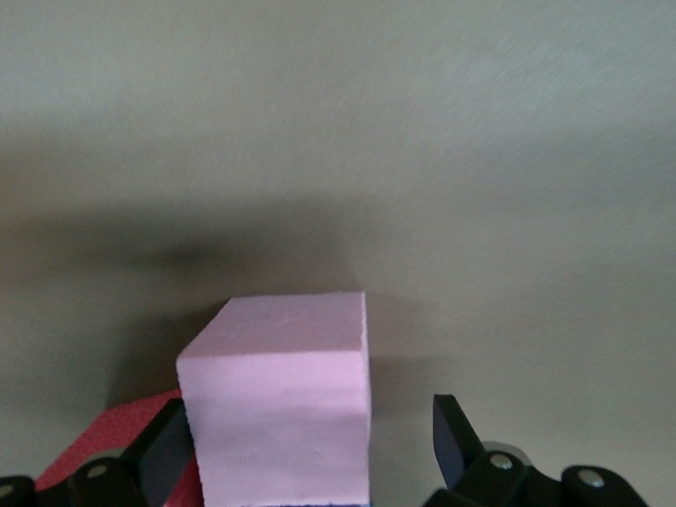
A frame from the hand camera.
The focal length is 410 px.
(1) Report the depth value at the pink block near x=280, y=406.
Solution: 5.1 in or so.
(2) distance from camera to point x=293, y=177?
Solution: 6.8 in.
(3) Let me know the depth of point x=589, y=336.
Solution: 7.2 in, roughly.
